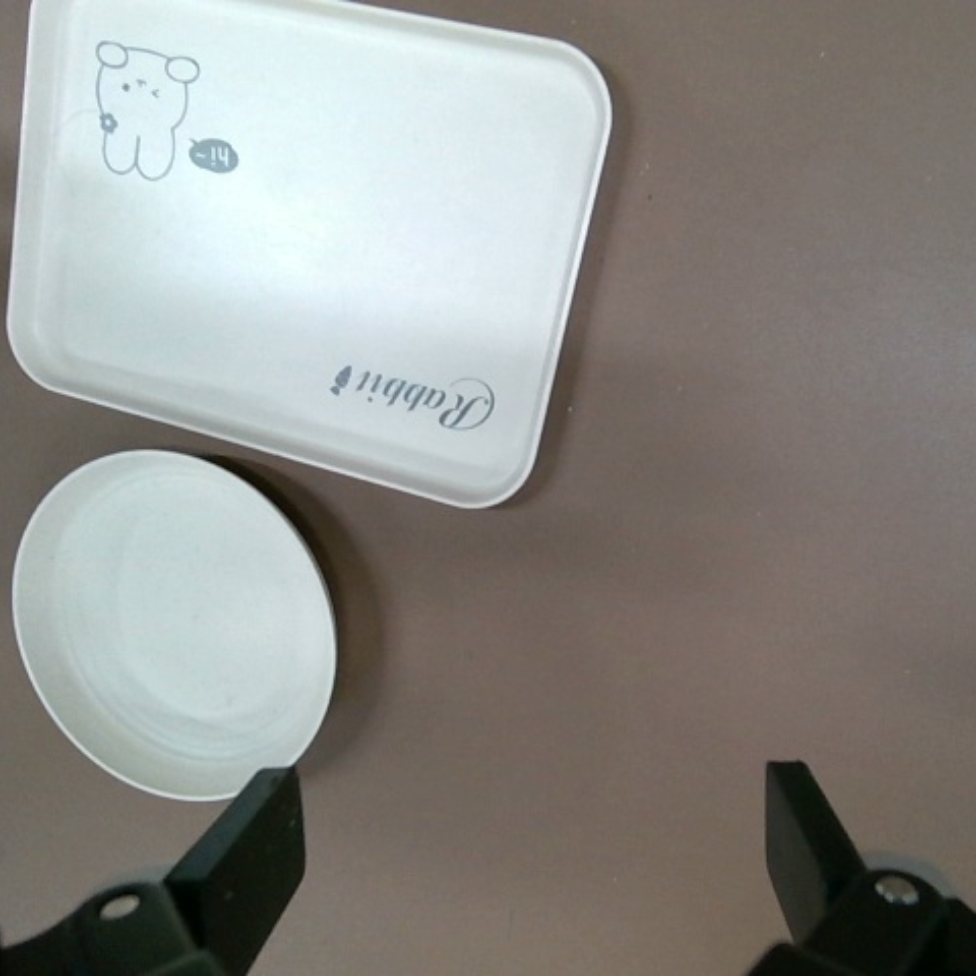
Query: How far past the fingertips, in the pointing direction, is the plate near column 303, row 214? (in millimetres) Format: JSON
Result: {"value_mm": 254}
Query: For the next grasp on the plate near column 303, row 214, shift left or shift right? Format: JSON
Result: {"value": "left"}
